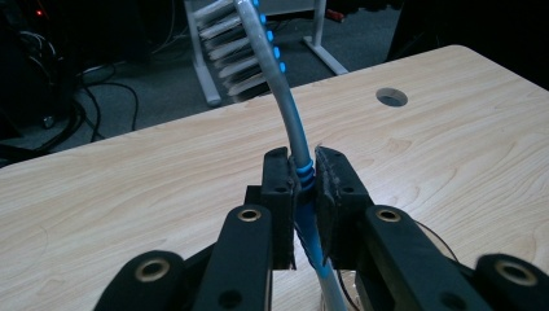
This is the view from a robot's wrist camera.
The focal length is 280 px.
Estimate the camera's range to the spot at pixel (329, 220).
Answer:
Looks like 3.2 inches.
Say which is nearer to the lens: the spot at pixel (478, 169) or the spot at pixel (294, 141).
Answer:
Going with the spot at pixel (294, 141).
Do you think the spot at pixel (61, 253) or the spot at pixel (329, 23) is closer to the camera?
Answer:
The spot at pixel (61, 253) is nearer the lens.
